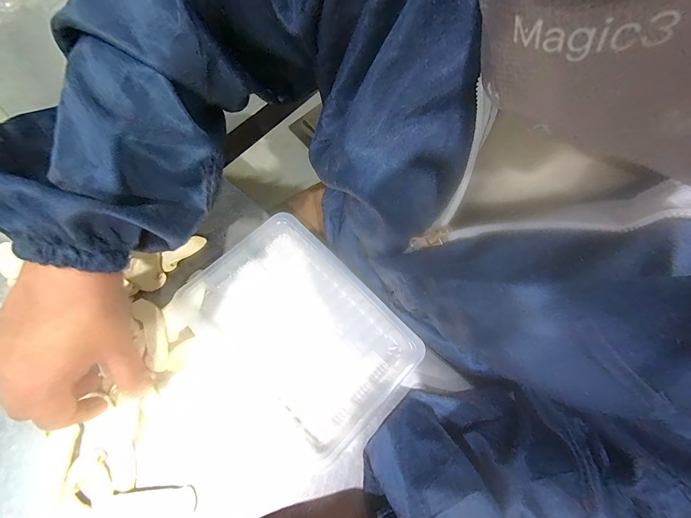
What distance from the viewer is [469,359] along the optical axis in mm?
315

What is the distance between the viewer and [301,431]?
28.1 centimetres

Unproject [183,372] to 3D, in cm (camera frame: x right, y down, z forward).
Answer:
(-15.4, 10.8, 29.5)

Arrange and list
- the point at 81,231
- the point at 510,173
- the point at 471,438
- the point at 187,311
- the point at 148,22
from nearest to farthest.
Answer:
the point at 510,173, the point at 81,231, the point at 148,22, the point at 471,438, the point at 187,311

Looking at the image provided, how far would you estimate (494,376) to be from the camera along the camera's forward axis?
303 mm

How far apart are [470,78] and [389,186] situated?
0.217 feet

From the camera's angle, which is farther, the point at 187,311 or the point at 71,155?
the point at 187,311

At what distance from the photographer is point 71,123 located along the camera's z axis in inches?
8.03

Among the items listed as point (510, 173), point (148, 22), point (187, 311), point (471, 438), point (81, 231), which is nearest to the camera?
point (510, 173)

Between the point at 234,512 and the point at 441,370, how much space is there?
0.222 m

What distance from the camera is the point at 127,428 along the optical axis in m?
0.275

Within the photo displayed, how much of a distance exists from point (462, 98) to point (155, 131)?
0.667ft

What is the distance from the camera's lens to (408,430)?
0.245 metres

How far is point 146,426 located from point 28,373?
116mm

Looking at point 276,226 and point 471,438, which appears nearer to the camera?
point 471,438

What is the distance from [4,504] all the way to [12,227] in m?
0.247

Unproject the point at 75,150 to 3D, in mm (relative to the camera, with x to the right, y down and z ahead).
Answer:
(-173, -70, 200)

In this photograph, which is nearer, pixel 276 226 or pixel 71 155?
pixel 71 155

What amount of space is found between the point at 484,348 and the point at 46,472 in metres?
0.402

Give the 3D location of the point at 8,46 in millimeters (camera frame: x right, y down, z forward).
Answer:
(-485, -305, 448)

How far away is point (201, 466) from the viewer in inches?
10.74

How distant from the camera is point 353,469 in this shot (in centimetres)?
27.5

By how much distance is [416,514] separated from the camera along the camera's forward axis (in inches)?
7.64
